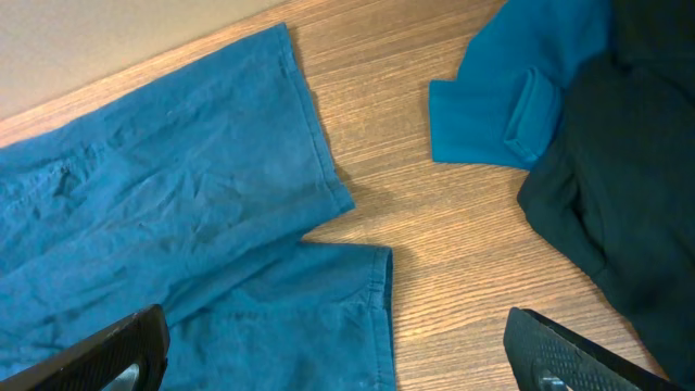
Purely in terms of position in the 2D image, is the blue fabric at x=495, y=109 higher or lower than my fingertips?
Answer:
In the 2D image, the blue fabric at x=495, y=109 appears higher than the fingertips.
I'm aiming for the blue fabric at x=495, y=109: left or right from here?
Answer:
The blue fabric at x=495, y=109? right.
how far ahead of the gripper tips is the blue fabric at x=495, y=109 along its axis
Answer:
Looks like 23.6 centimetres.
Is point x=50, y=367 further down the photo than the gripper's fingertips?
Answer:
Yes.
